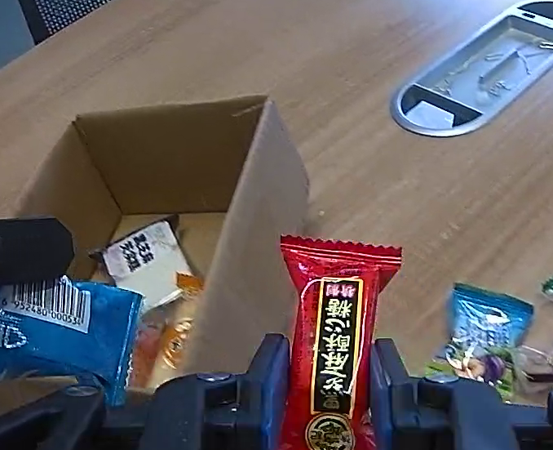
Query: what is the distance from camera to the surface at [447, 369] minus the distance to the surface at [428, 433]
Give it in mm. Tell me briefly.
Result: Something like 208 millimetres.
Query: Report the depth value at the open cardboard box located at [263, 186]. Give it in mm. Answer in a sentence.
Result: It's 330 millimetres away.
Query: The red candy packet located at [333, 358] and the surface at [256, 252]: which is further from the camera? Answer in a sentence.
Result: The farther one is the surface at [256, 252].
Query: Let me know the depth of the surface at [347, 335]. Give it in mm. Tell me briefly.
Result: 135 millimetres.
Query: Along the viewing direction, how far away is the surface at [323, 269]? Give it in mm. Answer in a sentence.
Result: The surface at [323, 269] sits about 147 millimetres away.
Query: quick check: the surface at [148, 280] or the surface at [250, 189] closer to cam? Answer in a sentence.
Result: The surface at [250, 189] is in front.
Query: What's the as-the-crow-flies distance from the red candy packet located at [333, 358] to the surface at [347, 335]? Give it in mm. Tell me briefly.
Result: Around 6 millimetres, point to point.
